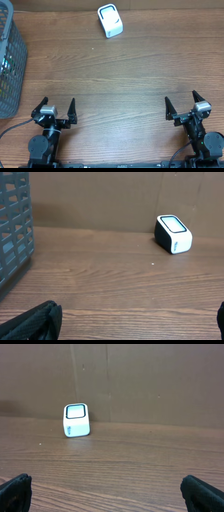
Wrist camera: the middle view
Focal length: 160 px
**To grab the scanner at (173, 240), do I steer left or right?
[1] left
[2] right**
2

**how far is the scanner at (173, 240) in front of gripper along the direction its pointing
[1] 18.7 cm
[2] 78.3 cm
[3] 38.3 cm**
3

